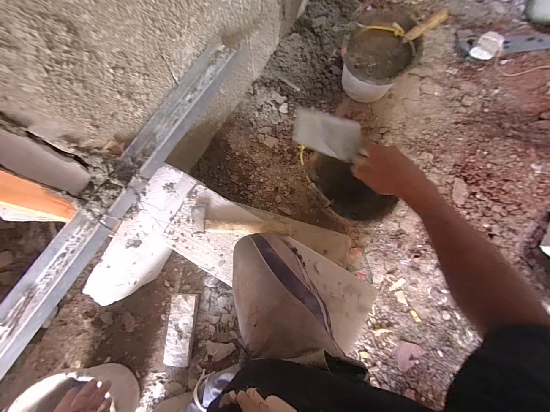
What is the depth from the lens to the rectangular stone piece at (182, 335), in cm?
74.7
